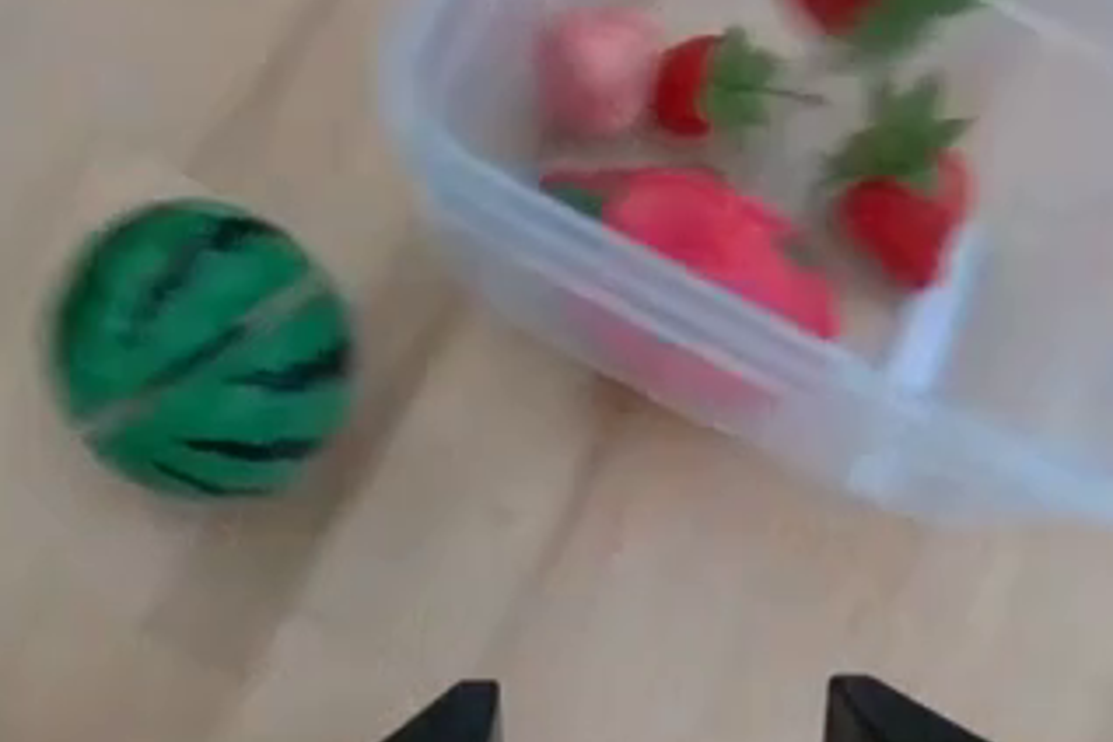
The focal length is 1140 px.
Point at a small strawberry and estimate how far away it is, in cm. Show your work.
Position in the image: (901, 176)
Endpoints: (844, 144), (972, 208)
Size in the image = sqrt((972 - 844)^2 + (208 - 144)^2) = 143 px
True size: about 3.5 cm
Distance from the camera = focal length * true size / size in the image = 1140 * 3.5 / 143 = 27.9 cm
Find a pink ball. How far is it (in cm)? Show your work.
Position in the image: (596, 40)
Endpoints: (598, 12), (598, 138)
Size in the image = 138 - 12 = 126 px
True size: about 2.8 cm
Distance from the camera = focal length * true size / size in the image = 1140 * 2.8 / 126 = 25.3 cm
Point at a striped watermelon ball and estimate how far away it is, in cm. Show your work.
Position in the image: (201, 351)
Endpoints: (54, 348), (351, 348)
Size in the image = 351 - 54 = 297 px
True size: about 5.5 cm
Distance from the camera = focal length * true size / size in the image = 1140 * 5.5 / 297 = 21.1 cm
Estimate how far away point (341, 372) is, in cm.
22.8
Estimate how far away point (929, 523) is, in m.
0.287
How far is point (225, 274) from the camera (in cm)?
21.2
